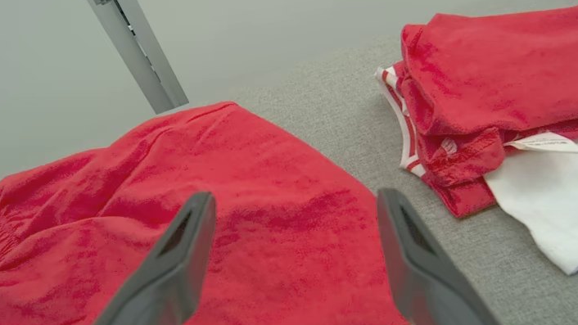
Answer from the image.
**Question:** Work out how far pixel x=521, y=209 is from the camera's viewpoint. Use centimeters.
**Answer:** Approximately 20.1 centimeters.

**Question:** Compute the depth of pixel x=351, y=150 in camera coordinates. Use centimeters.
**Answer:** About 28.7 centimeters from the camera.

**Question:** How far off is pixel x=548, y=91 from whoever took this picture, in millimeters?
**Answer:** It's roughly 222 millimeters from the lens.

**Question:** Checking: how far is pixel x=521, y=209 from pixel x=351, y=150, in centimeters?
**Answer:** Roughly 11.6 centimeters.

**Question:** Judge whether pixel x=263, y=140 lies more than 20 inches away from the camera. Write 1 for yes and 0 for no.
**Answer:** 0

